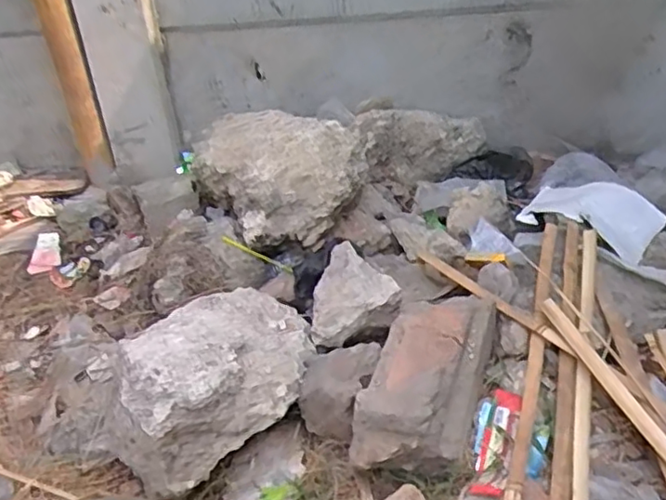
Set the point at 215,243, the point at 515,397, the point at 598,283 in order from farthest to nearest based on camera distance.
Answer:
1. the point at 215,243
2. the point at 598,283
3. the point at 515,397

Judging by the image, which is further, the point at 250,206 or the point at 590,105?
the point at 590,105

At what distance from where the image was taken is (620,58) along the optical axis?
148.5 centimetres

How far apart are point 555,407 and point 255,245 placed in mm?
629

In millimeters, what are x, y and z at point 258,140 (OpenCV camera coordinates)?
(-156, -229, 1318)

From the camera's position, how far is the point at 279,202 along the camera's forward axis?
1224 mm

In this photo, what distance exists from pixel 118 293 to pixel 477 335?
766 mm

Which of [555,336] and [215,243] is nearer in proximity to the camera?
[555,336]

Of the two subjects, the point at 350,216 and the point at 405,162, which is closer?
the point at 350,216

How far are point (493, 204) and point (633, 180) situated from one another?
1.508 feet

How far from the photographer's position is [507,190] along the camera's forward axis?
60.07 inches

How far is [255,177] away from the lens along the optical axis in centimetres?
126.4

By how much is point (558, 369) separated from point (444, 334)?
0.712 feet

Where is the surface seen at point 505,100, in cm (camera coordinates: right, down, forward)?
(43.8, -37.8, 159.5)

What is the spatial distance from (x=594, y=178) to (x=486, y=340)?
0.612 meters

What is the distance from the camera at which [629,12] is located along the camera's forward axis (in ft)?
4.725

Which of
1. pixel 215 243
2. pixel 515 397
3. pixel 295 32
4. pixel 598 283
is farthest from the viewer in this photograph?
pixel 295 32

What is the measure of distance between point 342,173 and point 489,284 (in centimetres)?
35.7

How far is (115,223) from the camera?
59.66 inches

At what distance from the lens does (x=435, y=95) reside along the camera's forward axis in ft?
5.204

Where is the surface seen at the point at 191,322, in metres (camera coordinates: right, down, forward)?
(-0.224, 0.114, 1.002)

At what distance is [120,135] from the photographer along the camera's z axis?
1.598 m

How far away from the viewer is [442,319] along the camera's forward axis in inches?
39.65
